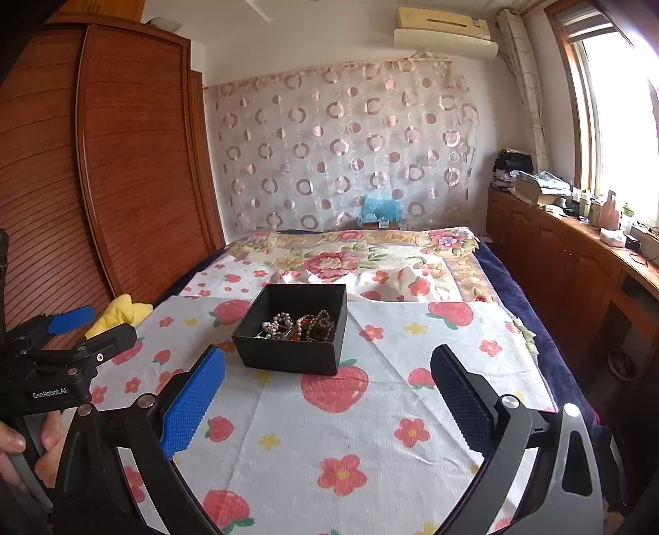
Tell me the distance from the viewpoint to point (368, 456).
(a) 0.10 m
(b) 0.19 m

(b) 0.19 m

Tell me the distance from the viewpoint to point (252, 330).
(a) 0.23 m
(b) 0.16 m
(c) 0.34 m

(c) 0.34 m

Tell me the distance from the viewpoint to point (271, 201).
(a) 2.15 m
(b) 3.25 m

(a) 2.15 m

Tell me the distance from the viewpoint to point (536, 266).
(a) 1.18 m
(b) 12.36 m
(c) 5.64 m
(d) 2.58 m

(a) 1.18 m

